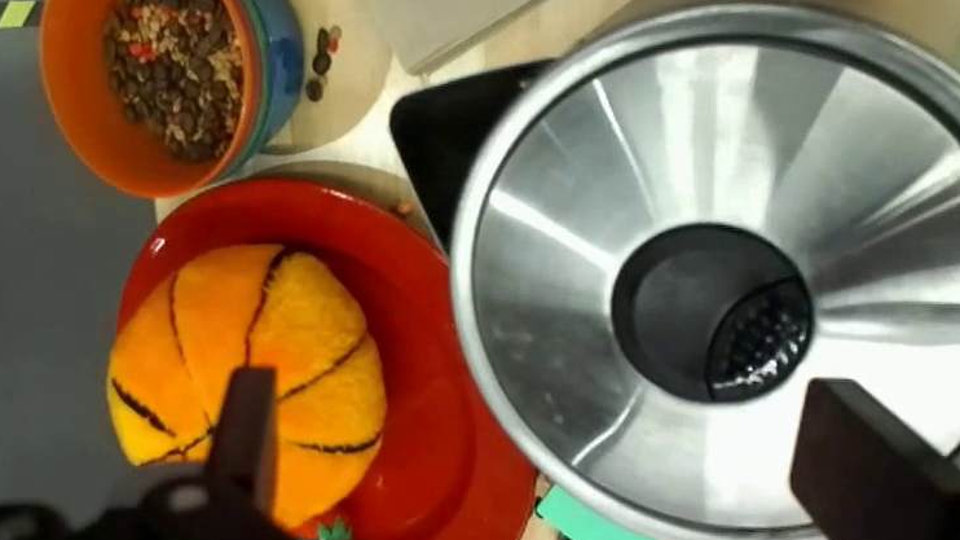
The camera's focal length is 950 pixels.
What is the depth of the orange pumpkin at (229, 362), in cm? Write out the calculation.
Real size ≈ 13.1 cm
Opposite edges: (129, 321), (383, 426)
Size in pixels = √((383 - 129)² + (426 - 321)²) = 275 px
Depth = focal length × real size / size in pixels = 950 × 13.1 / 275 = 45.3 cm
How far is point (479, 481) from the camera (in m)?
0.473
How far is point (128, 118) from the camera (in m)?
0.485
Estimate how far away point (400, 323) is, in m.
0.473
